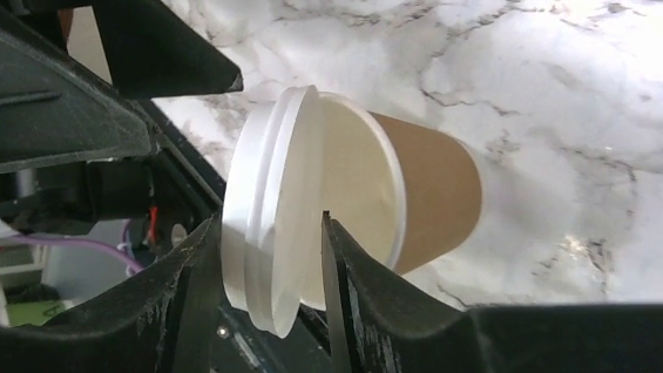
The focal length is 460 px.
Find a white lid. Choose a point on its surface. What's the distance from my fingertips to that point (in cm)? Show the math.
Where the fingertips would meet: at (271, 230), depth ~ 14.9 cm
White lid: at (272, 195), depth ~ 13.2 cm
Forward = object depth - fingertip depth = 13.2 - 14.9 = -1.7 cm
Right of the fingertips ~ 0.1 cm
Down from the fingertips ~ -1.2 cm
Straight-line distance = sqrt(forward**2 + right**2 + down**2) = sqrt((-1.7)**2 + 0.1**2 + (-1.2)**2) = 2.1 cm
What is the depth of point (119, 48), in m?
0.24
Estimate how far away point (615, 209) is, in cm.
18.7
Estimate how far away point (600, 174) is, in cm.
19.1
